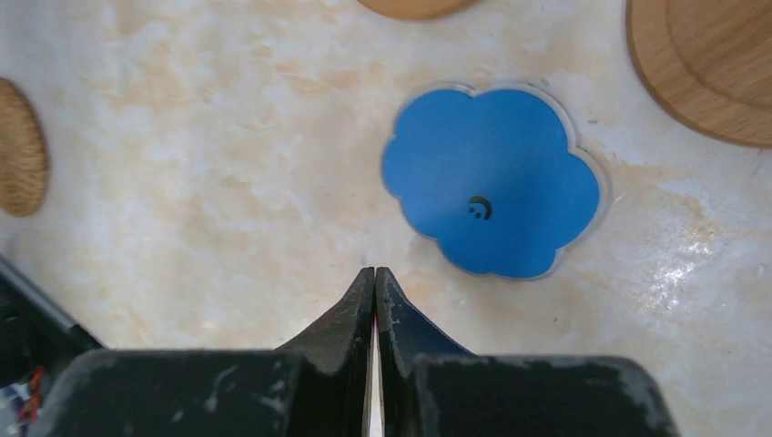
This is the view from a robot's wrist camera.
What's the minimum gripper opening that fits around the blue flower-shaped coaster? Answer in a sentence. Side to side, the width of the blue flower-shaped coaster is about 84mm.
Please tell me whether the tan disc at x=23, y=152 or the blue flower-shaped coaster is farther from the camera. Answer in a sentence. Comparing the tan disc at x=23, y=152 with the blue flower-shaped coaster, the object at greater depth is the tan disc.
